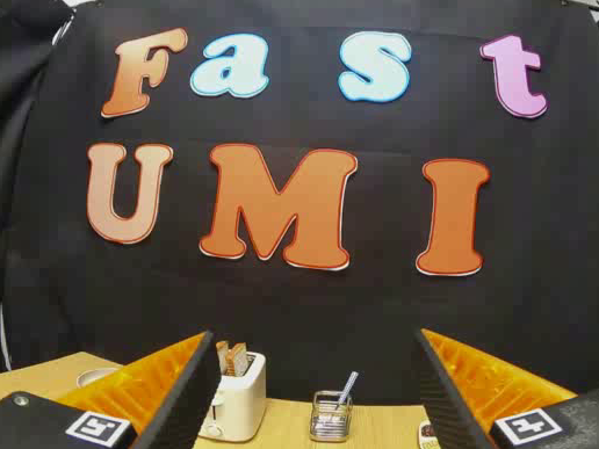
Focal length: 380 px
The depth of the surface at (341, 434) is 59.0 centimeters.
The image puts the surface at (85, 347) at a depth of 93.8 centimeters.
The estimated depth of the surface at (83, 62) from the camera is 107.4 centimeters.
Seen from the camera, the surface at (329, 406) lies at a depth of 64.3 centimeters.
